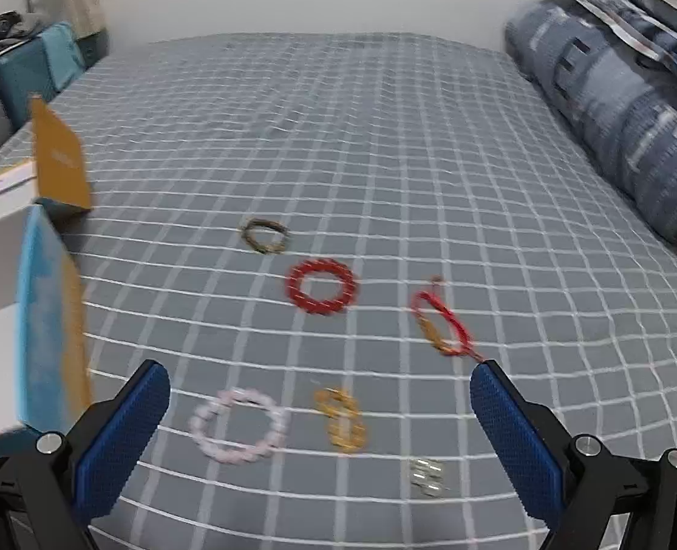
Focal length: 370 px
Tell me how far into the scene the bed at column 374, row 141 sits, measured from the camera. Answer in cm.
63.1 cm
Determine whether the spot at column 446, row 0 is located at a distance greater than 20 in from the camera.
yes
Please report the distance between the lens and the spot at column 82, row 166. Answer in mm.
450 mm
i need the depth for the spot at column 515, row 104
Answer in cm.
77.9 cm
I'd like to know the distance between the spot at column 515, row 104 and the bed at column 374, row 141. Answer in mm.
441 mm
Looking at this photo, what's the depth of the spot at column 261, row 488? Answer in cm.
24.3 cm
